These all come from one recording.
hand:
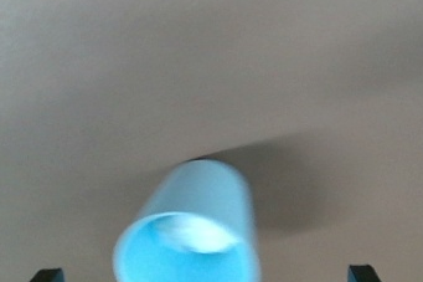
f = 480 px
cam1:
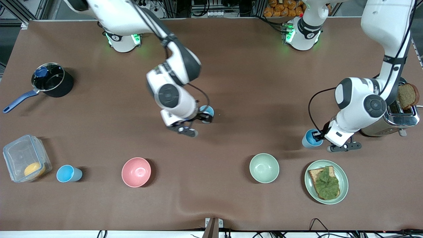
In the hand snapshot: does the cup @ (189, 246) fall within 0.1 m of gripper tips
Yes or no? No
